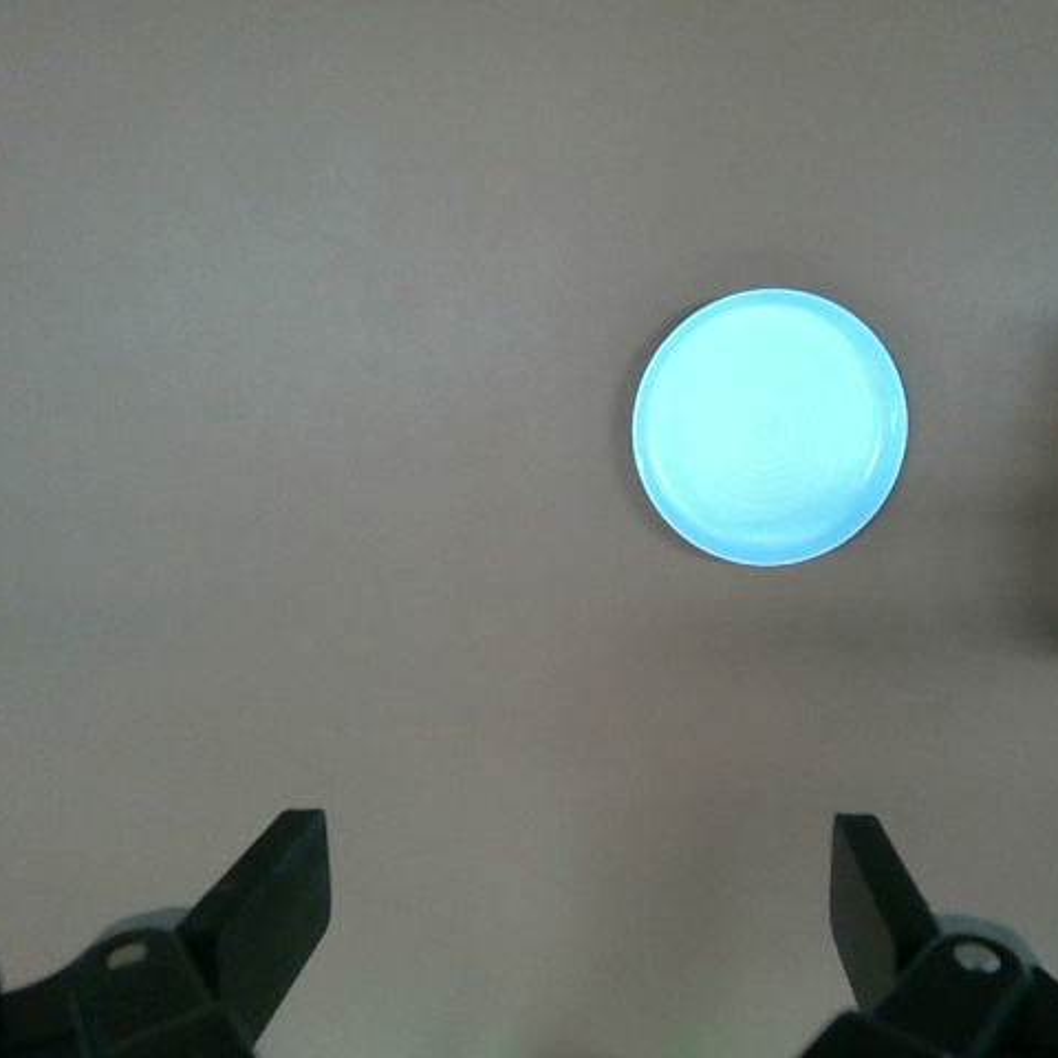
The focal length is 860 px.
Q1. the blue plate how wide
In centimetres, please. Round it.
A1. 18 cm

